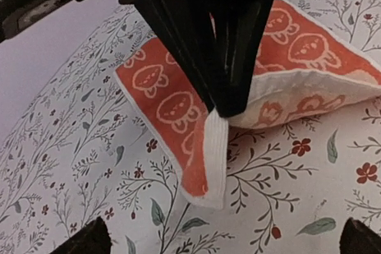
- How far from the tips of my gripper is the towel at 309,61? I need it in millimeters.
- 232 millimeters.
